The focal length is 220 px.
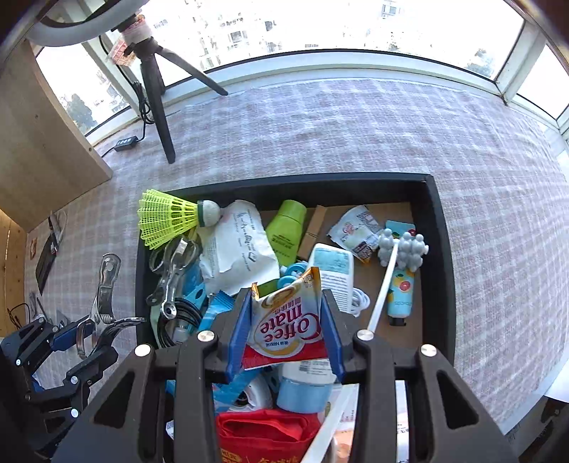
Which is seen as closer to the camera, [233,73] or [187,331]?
[187,331]

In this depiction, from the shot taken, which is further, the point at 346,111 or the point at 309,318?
the point at 346,111

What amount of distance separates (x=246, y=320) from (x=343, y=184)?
14.9cm

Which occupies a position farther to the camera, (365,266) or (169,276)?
(365,266)

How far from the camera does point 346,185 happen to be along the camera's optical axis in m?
0.196

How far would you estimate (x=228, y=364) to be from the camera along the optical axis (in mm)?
67

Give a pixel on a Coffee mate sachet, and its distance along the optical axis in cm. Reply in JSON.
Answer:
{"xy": [290, 320], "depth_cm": 10.8}

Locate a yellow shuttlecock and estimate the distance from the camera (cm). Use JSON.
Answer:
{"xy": [170, 217], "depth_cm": 17.9}

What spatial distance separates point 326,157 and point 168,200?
0.183 m

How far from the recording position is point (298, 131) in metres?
0.262

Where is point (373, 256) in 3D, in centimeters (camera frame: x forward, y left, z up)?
(21.0, -9.0, -1.9)

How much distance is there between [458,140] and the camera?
239mm

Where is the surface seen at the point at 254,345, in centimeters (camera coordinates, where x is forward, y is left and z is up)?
(10.8, 1.6, -5.8)

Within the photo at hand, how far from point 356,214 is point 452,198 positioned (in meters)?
0.148

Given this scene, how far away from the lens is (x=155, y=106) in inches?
8.01

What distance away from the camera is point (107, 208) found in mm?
272

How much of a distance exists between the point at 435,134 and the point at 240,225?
1.008ft

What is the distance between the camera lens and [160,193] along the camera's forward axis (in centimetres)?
18.7

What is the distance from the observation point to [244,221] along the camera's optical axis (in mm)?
197

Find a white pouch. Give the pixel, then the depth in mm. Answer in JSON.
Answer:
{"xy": [238, 249], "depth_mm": 184}

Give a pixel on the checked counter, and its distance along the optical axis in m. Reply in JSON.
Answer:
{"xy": [355, 124], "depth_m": 0.258}
